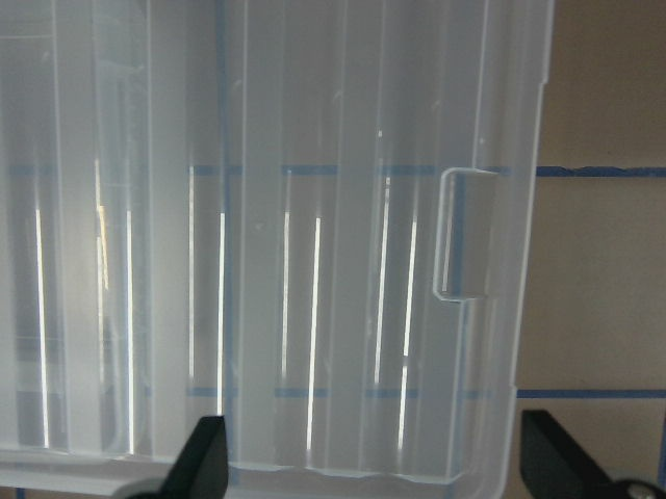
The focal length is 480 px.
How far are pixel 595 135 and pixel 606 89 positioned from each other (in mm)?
45

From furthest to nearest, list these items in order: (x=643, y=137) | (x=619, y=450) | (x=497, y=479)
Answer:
(x=619, y=450)
(x=643, y=137)
(x=497, y=479)

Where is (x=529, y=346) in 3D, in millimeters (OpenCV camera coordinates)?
(208, 105, 520)

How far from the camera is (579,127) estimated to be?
1.592 feet

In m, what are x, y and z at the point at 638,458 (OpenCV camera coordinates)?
(0.340, 0.235, 0.539)

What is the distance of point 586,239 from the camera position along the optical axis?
0.502 meters

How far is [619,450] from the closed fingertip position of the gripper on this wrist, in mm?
514

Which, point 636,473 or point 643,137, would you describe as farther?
point 636,473

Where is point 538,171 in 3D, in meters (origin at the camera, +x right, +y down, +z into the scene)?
(0.207, -0.080, 0.493)

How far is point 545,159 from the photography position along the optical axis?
49.1 centimetres

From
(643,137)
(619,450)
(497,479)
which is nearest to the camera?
(497,479)

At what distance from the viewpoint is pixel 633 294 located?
1.675ft

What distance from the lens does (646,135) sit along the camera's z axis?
0.486 metres

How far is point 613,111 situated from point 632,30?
0.259 feet

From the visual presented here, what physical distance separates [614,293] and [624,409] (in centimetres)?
13.3

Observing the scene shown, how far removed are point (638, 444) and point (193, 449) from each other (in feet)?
1.906

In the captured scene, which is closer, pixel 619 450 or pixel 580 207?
pixel 580 207

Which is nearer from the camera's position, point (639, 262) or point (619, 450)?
point (639, 262)

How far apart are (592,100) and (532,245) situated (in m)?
0.156

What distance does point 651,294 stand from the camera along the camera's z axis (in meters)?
0.510

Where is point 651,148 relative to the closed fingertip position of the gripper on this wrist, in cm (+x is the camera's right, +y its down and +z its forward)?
(30.9, -16.0, 32.8)

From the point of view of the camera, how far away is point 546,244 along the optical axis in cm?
50.3

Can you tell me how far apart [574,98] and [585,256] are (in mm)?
161

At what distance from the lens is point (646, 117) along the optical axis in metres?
0.483

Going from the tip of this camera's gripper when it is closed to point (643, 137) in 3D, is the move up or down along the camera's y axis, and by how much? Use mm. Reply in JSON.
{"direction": "up", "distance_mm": 171}

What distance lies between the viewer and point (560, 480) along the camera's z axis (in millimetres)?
120
